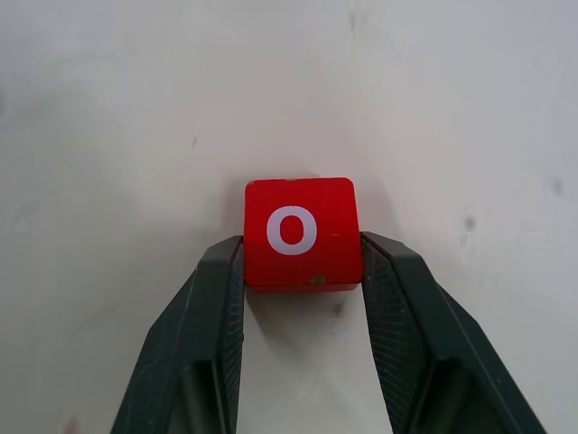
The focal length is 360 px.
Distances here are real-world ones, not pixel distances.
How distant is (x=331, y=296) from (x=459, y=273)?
0.142 ft

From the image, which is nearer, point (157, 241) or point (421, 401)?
point (421, 401)

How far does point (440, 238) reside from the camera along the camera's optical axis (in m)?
0.12

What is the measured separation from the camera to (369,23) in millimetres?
146

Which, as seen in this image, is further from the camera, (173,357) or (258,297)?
(258,297)

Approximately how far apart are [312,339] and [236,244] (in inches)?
1.66

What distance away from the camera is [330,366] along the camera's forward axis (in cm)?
10.6

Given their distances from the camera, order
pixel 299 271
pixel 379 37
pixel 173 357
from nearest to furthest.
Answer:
pixel 173 357
pixel 299 271
pixel 379 37

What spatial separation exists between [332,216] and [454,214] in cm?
5.1

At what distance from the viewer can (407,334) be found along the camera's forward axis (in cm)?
6.5

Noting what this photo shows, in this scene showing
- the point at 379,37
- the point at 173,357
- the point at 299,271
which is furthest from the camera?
the point at 379,37

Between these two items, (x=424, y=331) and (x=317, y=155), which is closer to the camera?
(x=424, y=331)

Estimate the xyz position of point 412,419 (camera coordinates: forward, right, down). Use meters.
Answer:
(0.066, 0.024, 0.038)

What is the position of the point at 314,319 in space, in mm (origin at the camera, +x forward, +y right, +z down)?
(111, 10, 32)

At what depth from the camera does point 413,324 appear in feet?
0.21

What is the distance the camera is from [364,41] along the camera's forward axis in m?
0.14

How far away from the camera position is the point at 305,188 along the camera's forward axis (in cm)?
10.2

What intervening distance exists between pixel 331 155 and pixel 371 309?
0.06 m

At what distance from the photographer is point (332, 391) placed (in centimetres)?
10.3

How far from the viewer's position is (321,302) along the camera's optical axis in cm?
11.3

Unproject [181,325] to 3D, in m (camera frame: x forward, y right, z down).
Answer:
(0.064, -0.018, 0.020)

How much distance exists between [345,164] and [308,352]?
64 mm

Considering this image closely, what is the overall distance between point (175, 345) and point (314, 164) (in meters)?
0.08
